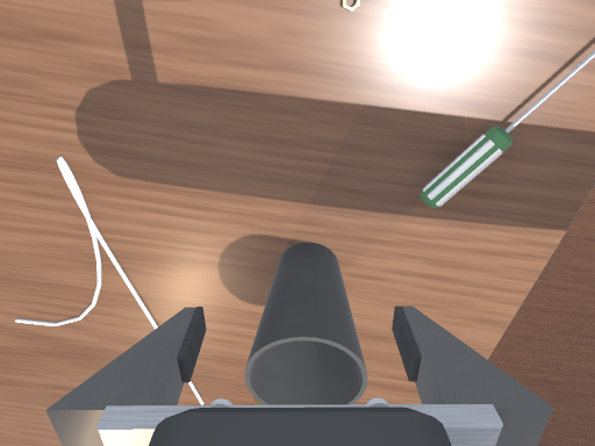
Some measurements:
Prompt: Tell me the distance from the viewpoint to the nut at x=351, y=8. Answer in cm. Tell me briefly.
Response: Depth: 21.9 centimetres.

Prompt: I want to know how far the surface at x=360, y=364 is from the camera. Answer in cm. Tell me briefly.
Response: Looks like 21.5 centimetres.

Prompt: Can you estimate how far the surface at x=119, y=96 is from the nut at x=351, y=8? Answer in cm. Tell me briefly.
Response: Close to 16.5 centimetres.

